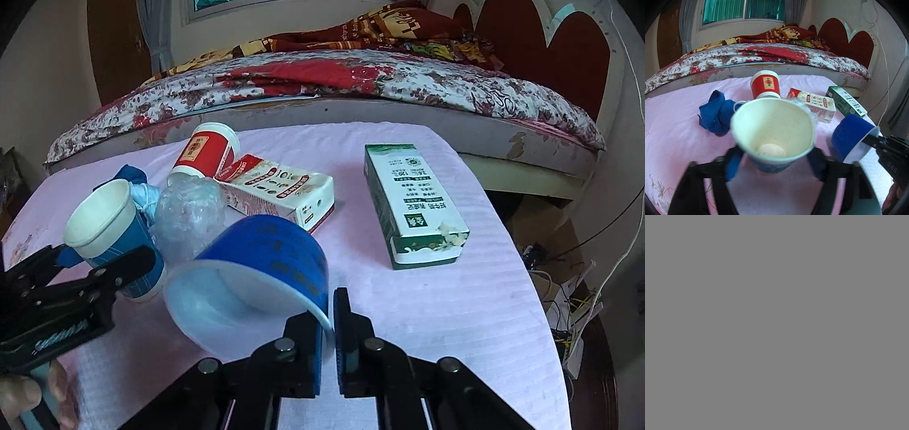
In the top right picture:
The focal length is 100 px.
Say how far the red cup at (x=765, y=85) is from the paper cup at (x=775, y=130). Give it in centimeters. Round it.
10
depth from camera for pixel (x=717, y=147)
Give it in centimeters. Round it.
14
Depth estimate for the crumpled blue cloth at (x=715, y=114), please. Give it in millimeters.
142
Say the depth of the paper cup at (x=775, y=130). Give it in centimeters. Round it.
13
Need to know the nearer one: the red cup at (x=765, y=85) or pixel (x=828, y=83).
red cup at (x=765, y=85)
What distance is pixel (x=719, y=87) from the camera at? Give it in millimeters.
286
